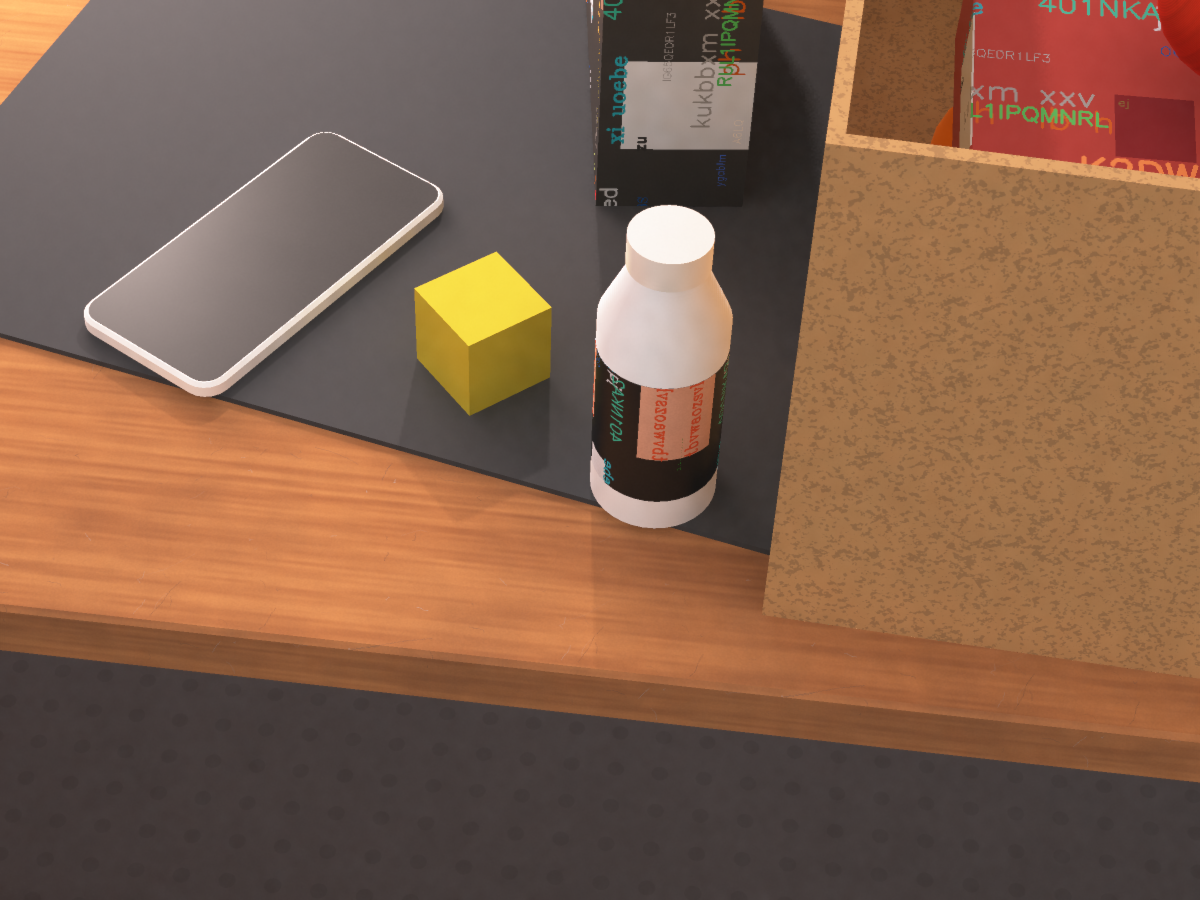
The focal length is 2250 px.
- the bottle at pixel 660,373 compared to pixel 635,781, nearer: bottle at pixel 660,373
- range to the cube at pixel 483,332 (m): 0.853
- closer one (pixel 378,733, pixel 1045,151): pixel 1045,151
